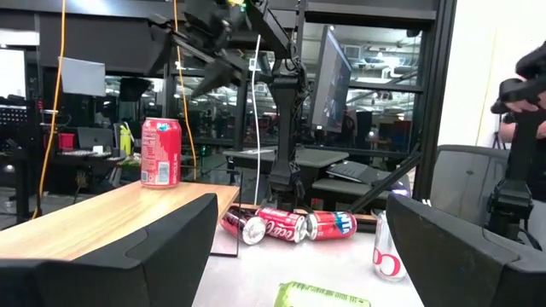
Input: How far is it, along the gripper's heading, from the fingertips to the green can at column 299, row 294? Report lengths in mm. Reply in plain English.
Output: That'd be 173 millimeters.
Input: In this picture, how far from the camera is the red can at column 162, row 130? Report lengths in mm. Reply in plain English.
Output: Roughly 479 millimeters from the viewpoint.
Input: does the gripper need to shift right to line up with the red can at column 162, row 130
Reply YES or NO.
Output: NO
